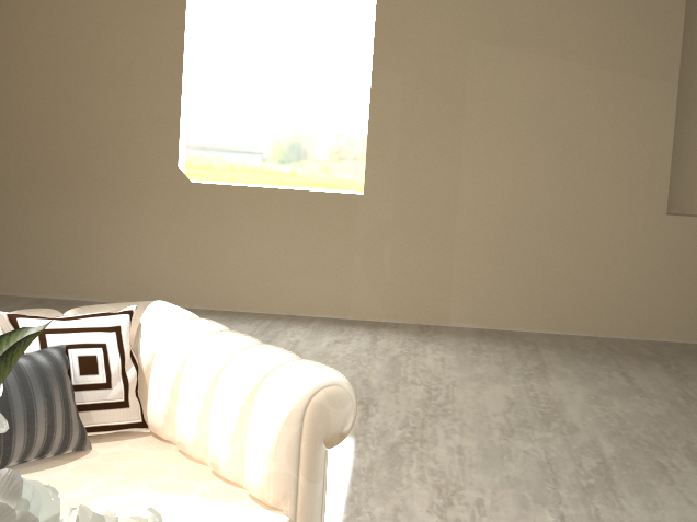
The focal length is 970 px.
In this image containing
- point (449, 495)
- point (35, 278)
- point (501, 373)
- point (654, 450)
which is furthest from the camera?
point (35, 278)

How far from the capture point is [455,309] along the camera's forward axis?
4.67 metres

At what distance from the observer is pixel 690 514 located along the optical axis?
2.47m

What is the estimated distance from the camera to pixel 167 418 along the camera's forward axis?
174 cm

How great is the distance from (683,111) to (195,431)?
3.66 meters

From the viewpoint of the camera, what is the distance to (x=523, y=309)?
4649 millimetres

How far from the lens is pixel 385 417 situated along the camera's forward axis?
315 cm

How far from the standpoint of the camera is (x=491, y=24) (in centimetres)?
448

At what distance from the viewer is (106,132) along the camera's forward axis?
183 inches

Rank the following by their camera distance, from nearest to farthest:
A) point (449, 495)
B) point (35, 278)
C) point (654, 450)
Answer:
point (449, 495)
point (654, 450)
point (35, 278)

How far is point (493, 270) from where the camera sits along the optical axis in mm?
4632

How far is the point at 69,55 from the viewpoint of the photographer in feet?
15.1

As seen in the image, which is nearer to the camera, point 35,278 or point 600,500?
point 600,500

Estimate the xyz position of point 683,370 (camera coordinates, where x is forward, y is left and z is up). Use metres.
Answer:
(4.06, -1.40, -0.46)

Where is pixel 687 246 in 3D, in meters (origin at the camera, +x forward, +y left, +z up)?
(4.57, -1.61, 0.07)

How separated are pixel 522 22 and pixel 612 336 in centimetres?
156

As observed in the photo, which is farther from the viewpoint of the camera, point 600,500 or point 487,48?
point 487,48

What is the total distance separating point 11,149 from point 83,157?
349 mm

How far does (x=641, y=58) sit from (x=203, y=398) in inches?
136

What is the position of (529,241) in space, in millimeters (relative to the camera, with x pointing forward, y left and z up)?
(4606, -866, 94)

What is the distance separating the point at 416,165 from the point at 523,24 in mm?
828

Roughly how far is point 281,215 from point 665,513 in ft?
8.51

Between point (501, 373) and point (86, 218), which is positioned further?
point (86, 218)
